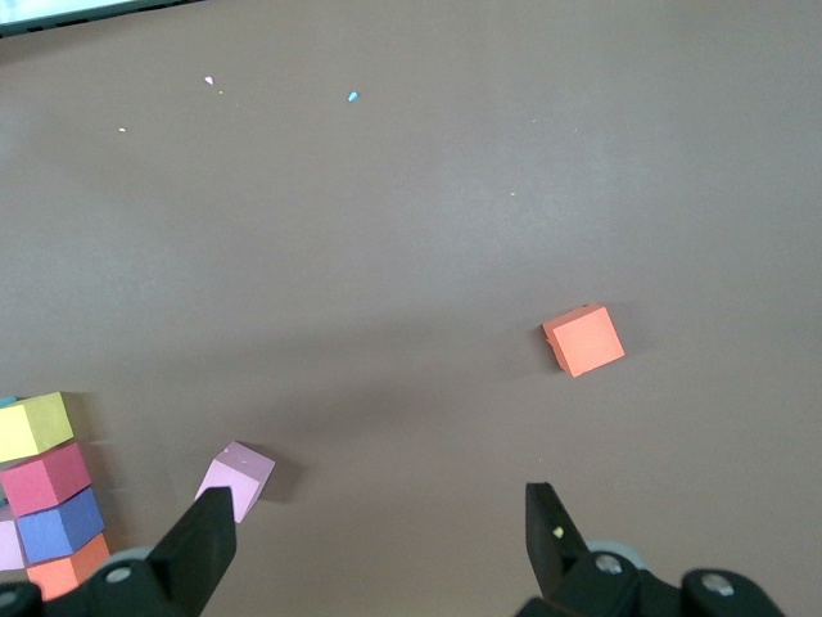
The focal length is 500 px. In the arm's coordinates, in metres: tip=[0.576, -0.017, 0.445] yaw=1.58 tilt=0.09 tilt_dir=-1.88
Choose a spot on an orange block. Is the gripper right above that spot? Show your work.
Orange block: at (583, 339)
Spot straight below the gripper: (432, 326)
Gap right in the picture ≈ 0.167 m
Gap up in the picture ≈ -0.009 m
Picture right, in the arm's axes = (cos(yaw), sin(yaw)) = (cos(1.58), sin(1.58)) = (-0.009, 1.000)
Picture up, in the arm's axes = (-sin(yaw), cos(yaw)) = (-1.000, -0.009)
Move = gap right × picture right + gap up × picture up = 0.167 × (-0.009, 1.000) + (-0.009) × (-1.000, -0.009) = (0.007, 0.167) m
Target = tip + move = (0.576, -0.017) + (0.007, 0.167) = (0.583, 0.150) m
Length of the move = √(0.007² + 0.167²) = 0.167 m
Lined up (within 0.02 m)? 0.167 ≥ 0.02, so no
